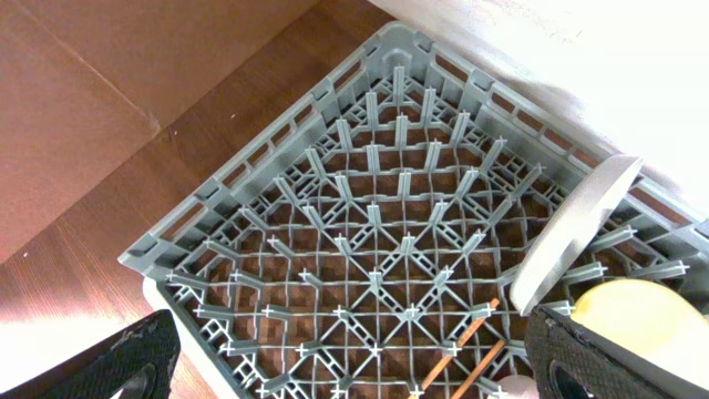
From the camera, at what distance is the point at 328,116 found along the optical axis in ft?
1.720

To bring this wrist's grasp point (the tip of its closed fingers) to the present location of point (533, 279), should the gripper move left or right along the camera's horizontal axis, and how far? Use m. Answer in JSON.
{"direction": "right", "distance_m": 0.150}

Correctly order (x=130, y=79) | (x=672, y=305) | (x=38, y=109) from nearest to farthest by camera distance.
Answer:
1. (x=672, y=305)
2. (x=38, y=109)
3. (x=130, y=79)

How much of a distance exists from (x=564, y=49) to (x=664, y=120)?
0.138m

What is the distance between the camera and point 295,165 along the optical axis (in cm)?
52.5

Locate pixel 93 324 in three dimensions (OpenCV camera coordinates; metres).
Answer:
(-0.357, 0.169, 0.485)

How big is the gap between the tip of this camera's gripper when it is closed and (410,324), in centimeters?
36.3

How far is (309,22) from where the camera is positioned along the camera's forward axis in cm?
63.3

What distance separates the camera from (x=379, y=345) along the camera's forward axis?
1.391 ft

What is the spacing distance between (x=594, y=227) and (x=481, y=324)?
6.69 inches

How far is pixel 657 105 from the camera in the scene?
1.313 feet

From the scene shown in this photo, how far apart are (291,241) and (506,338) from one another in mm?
289

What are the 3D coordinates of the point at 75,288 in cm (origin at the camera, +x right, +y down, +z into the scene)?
(-39.7, 12.6, 50.6)

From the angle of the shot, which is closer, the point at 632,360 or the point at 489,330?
the point at 632,360

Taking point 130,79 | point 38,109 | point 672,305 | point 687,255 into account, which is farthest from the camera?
point 130,79

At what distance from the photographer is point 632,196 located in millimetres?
409

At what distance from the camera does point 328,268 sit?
47.2 centimetres

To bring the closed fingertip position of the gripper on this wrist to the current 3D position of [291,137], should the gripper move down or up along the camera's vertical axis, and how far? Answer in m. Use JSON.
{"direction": "up", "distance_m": 0.117}

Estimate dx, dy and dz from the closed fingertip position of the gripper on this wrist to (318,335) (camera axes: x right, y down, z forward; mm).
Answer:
(-44, 131, 343)

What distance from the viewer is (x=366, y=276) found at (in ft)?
1.507

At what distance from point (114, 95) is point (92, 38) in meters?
0.083

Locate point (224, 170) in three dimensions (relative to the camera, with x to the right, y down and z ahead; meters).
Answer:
(-0.157, -0.036, 0.431)

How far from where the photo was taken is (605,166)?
0.976 feet

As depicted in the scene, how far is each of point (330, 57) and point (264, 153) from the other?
22.8 centimetres

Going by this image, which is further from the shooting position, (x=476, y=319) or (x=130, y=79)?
(x=130, y=79)

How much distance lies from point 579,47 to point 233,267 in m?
0.508
